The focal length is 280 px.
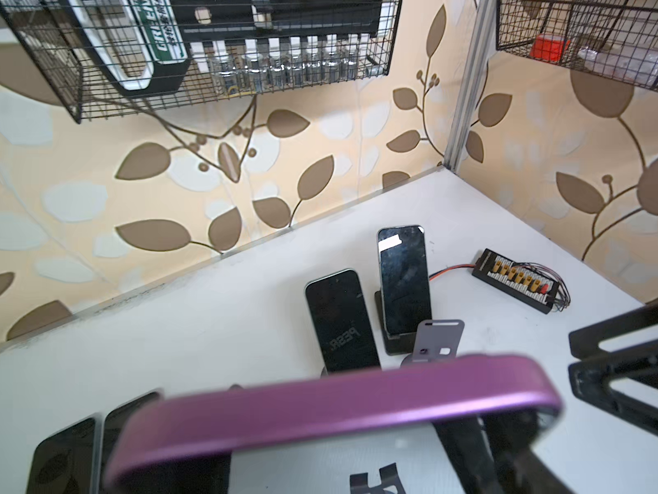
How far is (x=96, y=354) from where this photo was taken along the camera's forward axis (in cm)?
49.2

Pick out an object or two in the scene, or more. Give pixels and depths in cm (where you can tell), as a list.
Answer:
- purple phone (332, 406)
- connector board (516, 278): 48.5 cm

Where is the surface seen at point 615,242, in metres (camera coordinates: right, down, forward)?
(0.581, -0.009, 0.504)

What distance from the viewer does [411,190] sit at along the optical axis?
0.712m

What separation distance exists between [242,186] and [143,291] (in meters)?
0.270

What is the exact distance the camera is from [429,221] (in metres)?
0.630

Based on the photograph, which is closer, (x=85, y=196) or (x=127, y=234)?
(x=85, y=196)

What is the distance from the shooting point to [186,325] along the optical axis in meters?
0.512

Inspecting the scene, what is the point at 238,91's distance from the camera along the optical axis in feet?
1.079

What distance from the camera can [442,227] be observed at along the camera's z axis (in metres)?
0.612

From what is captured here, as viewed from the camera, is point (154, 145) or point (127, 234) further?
point (127, 234)

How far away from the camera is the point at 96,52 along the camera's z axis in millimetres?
268

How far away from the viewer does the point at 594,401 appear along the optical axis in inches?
4.89

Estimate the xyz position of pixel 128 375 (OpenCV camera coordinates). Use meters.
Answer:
(-0.309, 0.187, 0.463)

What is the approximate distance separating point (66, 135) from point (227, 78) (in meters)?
0.267

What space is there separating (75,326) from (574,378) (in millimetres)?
703

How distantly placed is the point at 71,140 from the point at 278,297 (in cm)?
36.6
